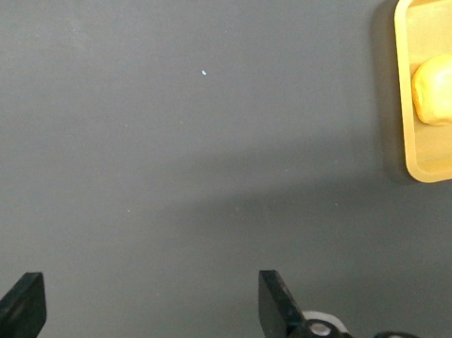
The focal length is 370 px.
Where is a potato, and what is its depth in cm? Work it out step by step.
Pixel: (442, 89)
Endpoints: (436, 56), (445, 124)
Span in the image = √((445 - 436)² + (124 - 56)²) = 69 px
Actual span ≈ 8.9 cm
Distance = focal length × actual span / span in the image = 370 × 8.9 / 69 = 47.7 cm
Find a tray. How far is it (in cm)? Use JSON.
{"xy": [445, 150], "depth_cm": 51.6}
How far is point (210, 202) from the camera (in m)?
0.533
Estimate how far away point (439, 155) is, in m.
0.518
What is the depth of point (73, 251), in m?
0.545
